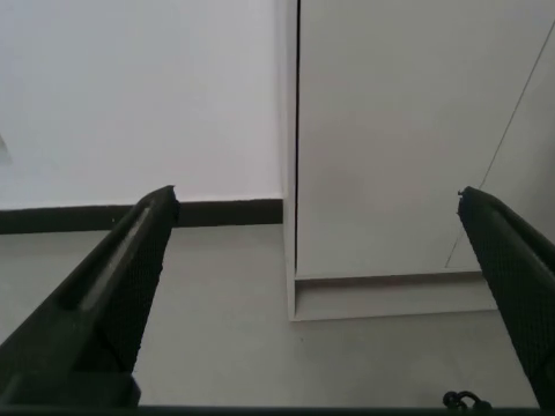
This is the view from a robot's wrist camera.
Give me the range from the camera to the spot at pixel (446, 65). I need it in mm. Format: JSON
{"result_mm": 343}
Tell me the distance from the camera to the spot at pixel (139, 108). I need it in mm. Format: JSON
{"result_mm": 610}
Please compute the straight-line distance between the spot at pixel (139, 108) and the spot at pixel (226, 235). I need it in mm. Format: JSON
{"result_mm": 285}
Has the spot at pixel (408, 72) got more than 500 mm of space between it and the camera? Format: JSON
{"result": false}
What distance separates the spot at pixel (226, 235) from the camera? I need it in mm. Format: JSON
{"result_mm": 753}
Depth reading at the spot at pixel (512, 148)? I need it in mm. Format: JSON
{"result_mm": 407}
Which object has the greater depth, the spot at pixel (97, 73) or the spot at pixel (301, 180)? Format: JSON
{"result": "spot at pixel (97, 73)"}
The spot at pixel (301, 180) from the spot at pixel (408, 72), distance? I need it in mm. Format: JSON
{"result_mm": 154}
